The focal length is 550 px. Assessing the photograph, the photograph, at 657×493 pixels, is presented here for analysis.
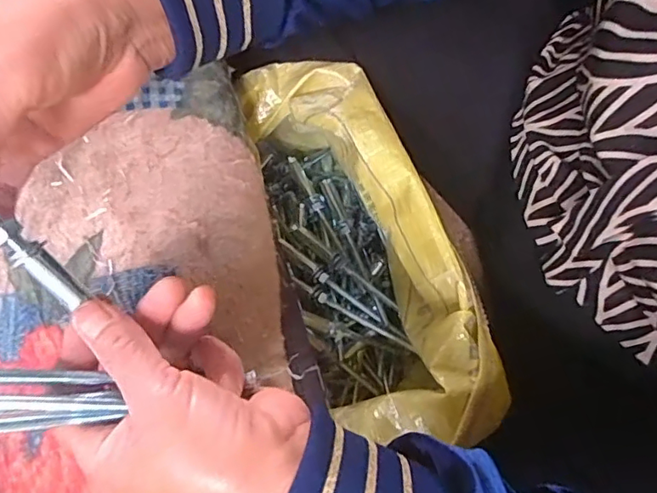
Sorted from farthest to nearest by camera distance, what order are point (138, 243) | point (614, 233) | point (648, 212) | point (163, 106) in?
point (163, 106), point (138, 243), point (614, 233), point (648, 212)

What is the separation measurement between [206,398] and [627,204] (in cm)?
21.2

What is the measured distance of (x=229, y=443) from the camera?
0.666ft

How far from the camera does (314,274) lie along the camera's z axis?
45.4cm

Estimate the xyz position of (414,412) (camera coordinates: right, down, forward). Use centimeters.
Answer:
(5.0, 9.7, 32.5)

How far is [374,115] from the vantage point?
1.252 feet

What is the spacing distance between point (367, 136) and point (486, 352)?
0.159 metres

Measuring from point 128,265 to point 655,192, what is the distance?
0.268m

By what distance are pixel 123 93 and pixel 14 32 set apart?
0.190ft

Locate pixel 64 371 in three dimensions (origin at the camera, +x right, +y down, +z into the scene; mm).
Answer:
(-113, 53, 237)

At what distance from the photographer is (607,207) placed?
0.279 meters

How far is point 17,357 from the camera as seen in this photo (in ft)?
1.001

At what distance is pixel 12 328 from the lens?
0.312m

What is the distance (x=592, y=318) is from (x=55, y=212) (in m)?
0.331

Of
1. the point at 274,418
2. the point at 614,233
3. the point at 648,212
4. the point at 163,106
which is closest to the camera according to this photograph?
the point at 274,418

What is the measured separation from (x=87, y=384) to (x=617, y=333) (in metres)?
0.291

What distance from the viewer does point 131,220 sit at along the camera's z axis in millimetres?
320

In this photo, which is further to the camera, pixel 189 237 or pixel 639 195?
pixel 189 237

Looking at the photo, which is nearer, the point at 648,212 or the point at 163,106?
the point at 648,212

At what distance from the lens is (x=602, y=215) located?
28.4 centimetres

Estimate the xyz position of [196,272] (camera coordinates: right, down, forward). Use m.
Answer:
(-0.075, 0.015, 0.317)

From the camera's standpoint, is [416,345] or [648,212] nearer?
[648,212]

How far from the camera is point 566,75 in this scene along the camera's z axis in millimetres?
359
